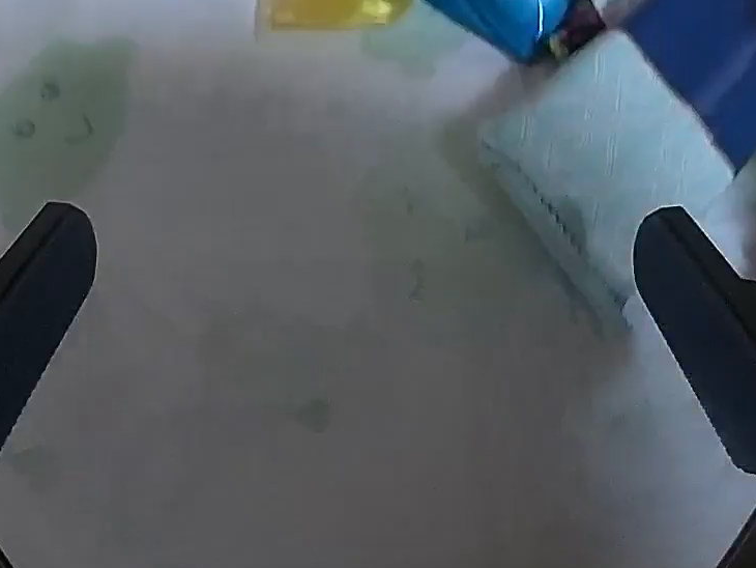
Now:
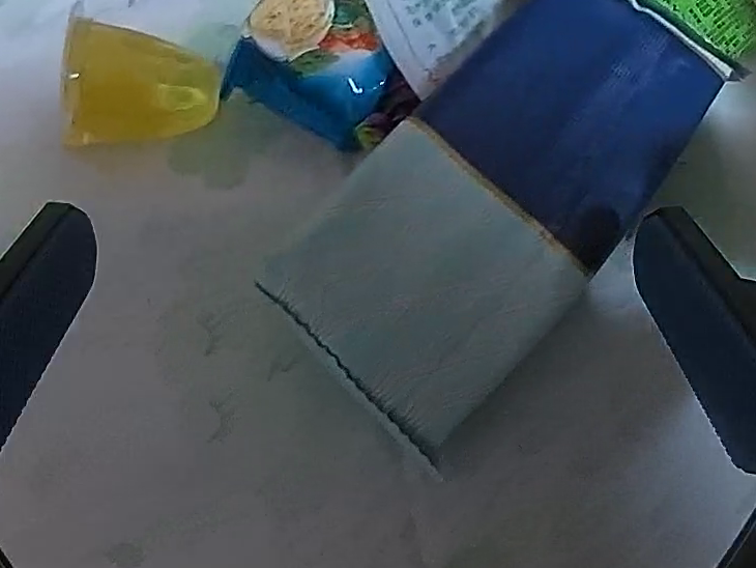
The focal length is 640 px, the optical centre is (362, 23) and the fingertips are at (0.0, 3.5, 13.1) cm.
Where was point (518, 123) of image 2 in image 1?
[693, 50]
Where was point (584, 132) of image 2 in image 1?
[737, 67]
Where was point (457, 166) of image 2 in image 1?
[652, 74]
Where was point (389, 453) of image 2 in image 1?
[572, 311]
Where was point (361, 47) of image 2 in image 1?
out of view
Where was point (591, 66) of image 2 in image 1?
[742, 19]
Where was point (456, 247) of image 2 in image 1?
[652, 136]
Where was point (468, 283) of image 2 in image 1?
[658, 166]
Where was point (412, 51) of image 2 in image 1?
out of view
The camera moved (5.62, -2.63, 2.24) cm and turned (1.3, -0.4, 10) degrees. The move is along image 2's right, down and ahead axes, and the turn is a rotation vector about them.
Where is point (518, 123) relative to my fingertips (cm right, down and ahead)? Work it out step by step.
Same point in image 1: (693, 50)
Lens distortion: too large to triangulate
Estimated depth ≈ 13.1 cm
Right of the camera = (x - centre x) * depth / focal length = (518 - 362) * 13.1 / 640 = 3.2 cm
Down from the camera = (y - centre y) * depth / focal length = (123 - 23) * 13.1 / 640 = 2.0 cm
Offset = (right, down, depth) - fingertips = (3.2, 2.0, 13.1) - (0.0, 3.5, 13.1) = (3.2, -1.5, 0.0) cm
Between the fingers? maybe
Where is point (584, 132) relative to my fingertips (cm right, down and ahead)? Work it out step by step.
Same point in image 1: (737, 67)
Lens distortion: too large to triangulate
Estimated depth ≈ 13.0 cm
Right of the camera ≈ 4.8 cm
Down from the camera ≈ 2.3 cm
Offset = (right, down, depth) - fingertips = (4.8, 2.3, 13.0) - (0.0, 3.5, 13.1) = (4.8, -1.2, -0.1) cm
Between the fingers? maybe
